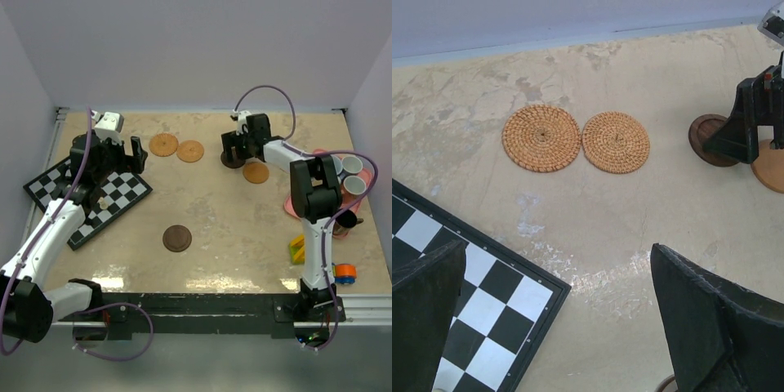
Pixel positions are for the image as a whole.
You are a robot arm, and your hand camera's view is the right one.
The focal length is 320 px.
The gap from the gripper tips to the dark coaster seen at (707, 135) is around 39.9 centimeters.
